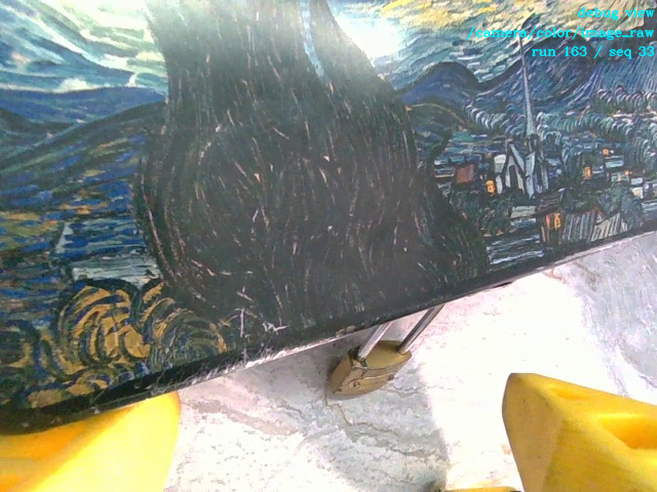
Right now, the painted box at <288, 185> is 50 millimeters from the gripper tips.
